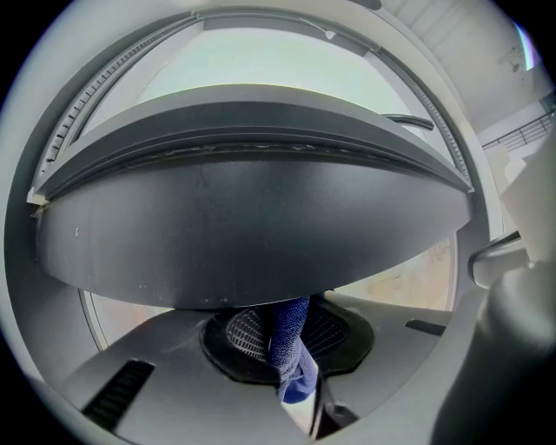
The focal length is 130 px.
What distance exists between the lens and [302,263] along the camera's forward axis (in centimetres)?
7.0

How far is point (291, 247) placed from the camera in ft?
0.225

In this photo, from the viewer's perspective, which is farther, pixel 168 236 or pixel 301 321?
pixel 301 321

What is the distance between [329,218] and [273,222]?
33 mm

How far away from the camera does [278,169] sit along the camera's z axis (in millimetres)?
66

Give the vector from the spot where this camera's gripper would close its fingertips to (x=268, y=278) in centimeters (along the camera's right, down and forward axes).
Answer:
(-1.4, -2.4, -4.4)

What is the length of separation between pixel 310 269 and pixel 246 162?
0.221 feet

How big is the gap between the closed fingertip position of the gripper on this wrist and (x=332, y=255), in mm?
54

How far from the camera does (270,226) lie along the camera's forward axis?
0.214ft

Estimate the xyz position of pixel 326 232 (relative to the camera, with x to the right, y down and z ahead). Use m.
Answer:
(0.026, 0.006, 0.073)

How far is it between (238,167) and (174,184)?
3.3 cm

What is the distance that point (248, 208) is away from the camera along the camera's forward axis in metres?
0.062

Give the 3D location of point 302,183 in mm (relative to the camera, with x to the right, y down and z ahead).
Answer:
(12, -21, 69)

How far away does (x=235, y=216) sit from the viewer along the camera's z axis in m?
0.060

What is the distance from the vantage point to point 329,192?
0.073 m

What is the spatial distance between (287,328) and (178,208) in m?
0.094

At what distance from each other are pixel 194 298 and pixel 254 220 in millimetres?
53

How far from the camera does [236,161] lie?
0.060 m

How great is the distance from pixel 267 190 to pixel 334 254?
54 mm

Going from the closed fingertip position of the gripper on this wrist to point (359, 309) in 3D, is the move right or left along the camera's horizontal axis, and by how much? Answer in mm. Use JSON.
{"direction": "right", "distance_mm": 34}

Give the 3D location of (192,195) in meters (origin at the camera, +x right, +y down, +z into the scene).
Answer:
(-0.041, -0.013, 0.054)
